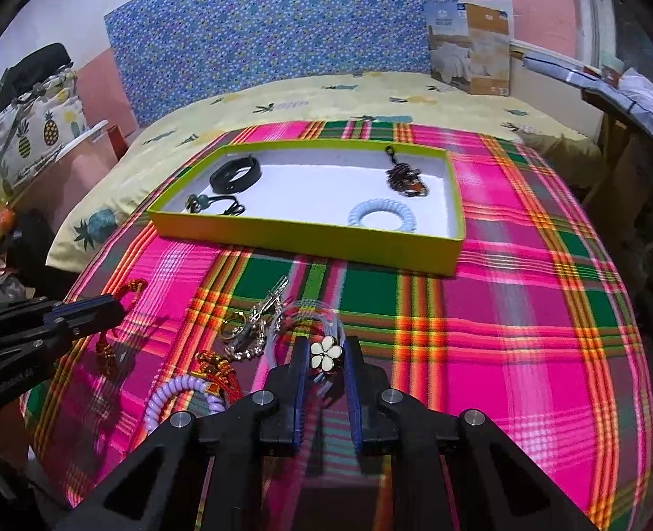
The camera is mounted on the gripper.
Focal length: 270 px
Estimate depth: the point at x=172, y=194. I'd estimate 255 millimetres.
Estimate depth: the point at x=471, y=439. I'd estimate 55 millimetres.
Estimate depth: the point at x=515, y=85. I'd estimate 925 millimetres.
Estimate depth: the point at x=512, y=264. I'd estimate 177 millimetres.
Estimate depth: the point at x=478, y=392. I'd estimate 119 millimetres.
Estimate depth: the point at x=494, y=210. I'd estimate 223 millimetres.
